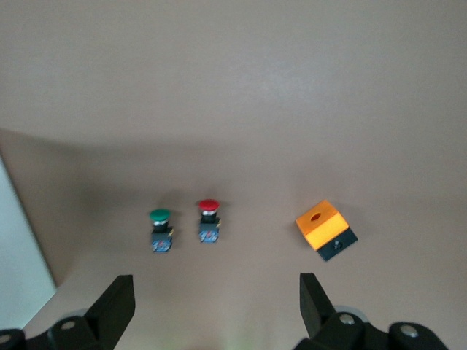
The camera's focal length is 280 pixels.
The orange block at (322,222) lies roughly 14.3 in from the fingertips.
The photo places the red button at (208,204) at a depth of 20.7 in.
Seen from the wrist camera, the red button at (208,204) is offset from the fingertips by 1.4 in left.
